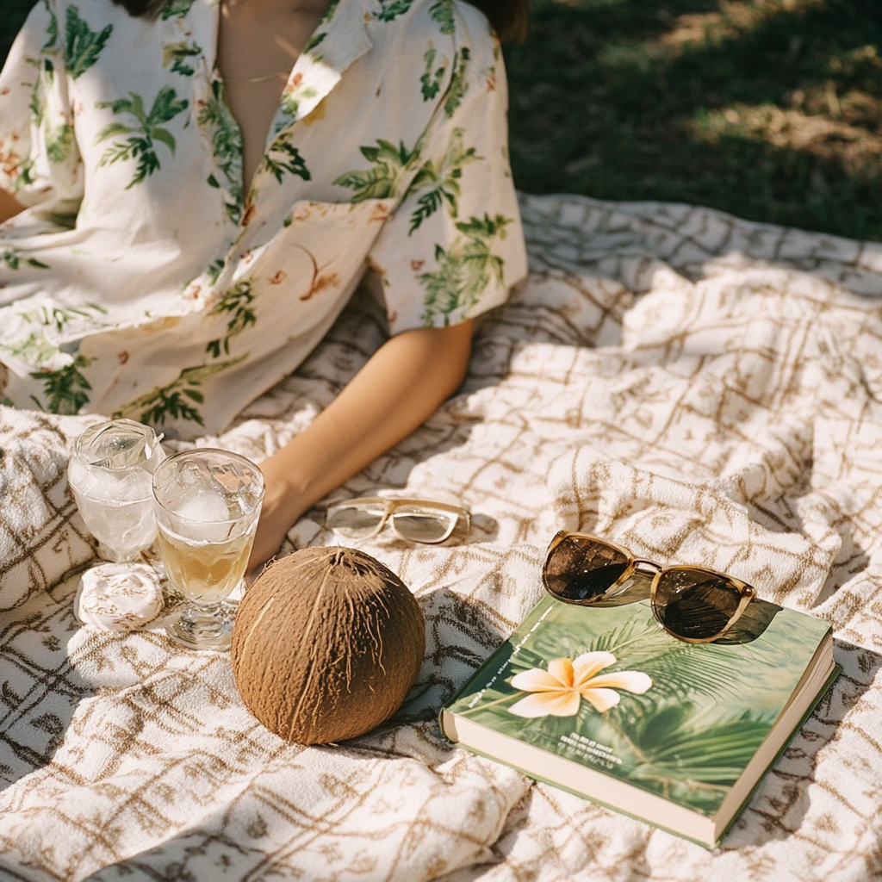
Quick one: the surface at (192,40) or the coconut, which is farther out from the camera?

the surface at (192,40)

What depth does the camera see the eyeglasses located at (667,592) at? No need to be exact.

106 cm

From where this photo was taken, how far away is the book? No need to be exact.

98 cm

Find the distance between the eyeglasses located at (667,592) and the drinking glass with clear liquid located at (205,538). No need to be exact.

30 cm

distance camera the drinking glass with clear liquid located at (205,538)
No need to be exact.

100 cm

The brown sunglass lens located at (583,568) nearer to the lens than the surface at (499,209)? Write 1 for yes and 0 for no.

1

